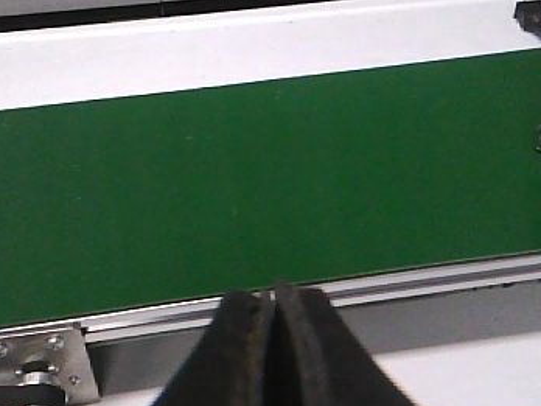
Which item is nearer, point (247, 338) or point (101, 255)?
point (247, 338)

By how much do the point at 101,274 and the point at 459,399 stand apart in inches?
7.42

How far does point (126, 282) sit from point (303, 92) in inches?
6.24

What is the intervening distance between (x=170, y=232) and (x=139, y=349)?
77 mm

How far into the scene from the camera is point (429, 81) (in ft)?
1.465

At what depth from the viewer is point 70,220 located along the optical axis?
383mm

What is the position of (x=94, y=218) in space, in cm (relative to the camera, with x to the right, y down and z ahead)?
(-8.9, 0.8, 38.3)

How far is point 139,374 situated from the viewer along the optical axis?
40.4 centimetres

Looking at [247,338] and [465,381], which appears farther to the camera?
[465,381]

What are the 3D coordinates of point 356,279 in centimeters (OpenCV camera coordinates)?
(4.0, 3.5, 35.7)

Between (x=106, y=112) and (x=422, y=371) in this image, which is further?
(x=106, y=112)

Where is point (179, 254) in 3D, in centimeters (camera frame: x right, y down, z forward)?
(-4.4, 2.5, 36.7)

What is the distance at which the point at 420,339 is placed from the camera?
41.5 centimetres

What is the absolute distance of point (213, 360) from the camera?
3.76 inches

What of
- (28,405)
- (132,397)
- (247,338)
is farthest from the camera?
(132,397)

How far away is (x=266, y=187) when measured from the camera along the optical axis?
39.5cm

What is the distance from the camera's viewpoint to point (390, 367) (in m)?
0.405

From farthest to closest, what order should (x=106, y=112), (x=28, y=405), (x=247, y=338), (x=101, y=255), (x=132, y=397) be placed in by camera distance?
1. (x=106, y=112)
2. (x=132, y=397)
3. (x=101, y=255)
4. (x=28, y=405)
5. (x=247, y=338)

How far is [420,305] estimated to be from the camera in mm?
428

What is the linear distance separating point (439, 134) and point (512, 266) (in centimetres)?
8.8

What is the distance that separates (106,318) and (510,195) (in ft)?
0.678

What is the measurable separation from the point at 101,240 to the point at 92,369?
6.2cm

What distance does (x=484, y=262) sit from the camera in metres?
0.361
